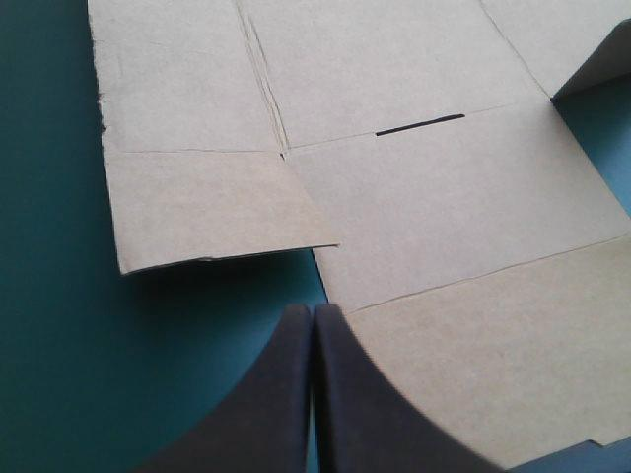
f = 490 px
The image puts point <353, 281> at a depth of 24.2 cm.
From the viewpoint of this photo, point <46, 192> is 26.4 cm away.
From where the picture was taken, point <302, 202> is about 25.5 cm away.
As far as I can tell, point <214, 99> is 29.8 cm from the camera.
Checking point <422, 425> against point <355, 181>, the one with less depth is point <422, 425>.
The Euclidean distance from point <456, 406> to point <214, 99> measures 21.4 cm.
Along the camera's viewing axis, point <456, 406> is 21.5 cm out.
